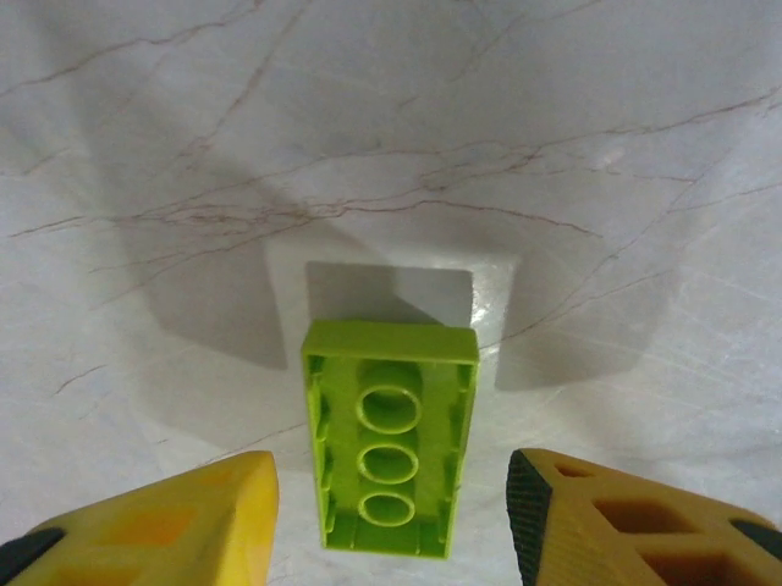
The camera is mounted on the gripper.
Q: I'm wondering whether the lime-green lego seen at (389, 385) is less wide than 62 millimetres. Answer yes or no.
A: yes
